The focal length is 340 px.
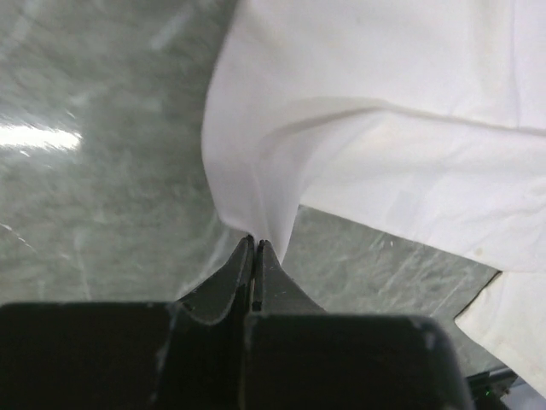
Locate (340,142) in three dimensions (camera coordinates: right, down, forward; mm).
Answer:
(43, -41, 209)

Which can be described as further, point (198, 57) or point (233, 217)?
point (233, 217)

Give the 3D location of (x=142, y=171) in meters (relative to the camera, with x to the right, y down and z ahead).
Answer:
(-0.069, -0.019, 0.177)

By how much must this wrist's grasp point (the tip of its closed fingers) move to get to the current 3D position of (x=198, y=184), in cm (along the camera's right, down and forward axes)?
(-3.6, -3.1, 4.3)

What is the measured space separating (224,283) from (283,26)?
135 mm

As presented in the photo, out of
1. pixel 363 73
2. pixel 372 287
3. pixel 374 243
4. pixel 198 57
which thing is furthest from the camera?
pixel 372 287

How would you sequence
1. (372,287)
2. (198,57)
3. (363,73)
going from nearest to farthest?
(198,57), (363,73), (372,287)

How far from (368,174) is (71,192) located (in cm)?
18.3

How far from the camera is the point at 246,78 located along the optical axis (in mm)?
173

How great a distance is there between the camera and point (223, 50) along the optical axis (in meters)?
0.163

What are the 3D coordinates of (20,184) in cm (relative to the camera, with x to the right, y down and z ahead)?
(-12.1, -1.1, 15.9)

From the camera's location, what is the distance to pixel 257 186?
20.3 cm

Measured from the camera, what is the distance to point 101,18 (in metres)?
0.139

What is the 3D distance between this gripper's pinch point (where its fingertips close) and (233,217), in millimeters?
65

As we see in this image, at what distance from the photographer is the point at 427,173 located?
0.255m

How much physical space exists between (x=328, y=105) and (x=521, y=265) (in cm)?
33.4

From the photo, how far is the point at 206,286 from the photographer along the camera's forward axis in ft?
0.300

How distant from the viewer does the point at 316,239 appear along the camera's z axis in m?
0.249

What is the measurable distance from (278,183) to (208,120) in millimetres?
58

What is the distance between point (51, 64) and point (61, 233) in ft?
0.281

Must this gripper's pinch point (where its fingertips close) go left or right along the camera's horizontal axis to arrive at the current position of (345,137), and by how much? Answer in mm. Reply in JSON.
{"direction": "right", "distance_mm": 52}

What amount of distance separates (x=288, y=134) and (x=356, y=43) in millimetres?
62

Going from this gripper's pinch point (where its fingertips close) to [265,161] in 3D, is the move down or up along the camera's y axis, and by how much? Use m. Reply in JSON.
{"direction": "up", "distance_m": 0.045}

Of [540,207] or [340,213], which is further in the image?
[540,207]

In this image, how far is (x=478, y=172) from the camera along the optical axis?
27.0cm

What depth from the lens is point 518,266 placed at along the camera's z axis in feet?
1.238

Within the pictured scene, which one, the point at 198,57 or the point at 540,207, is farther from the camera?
the point at 540,207
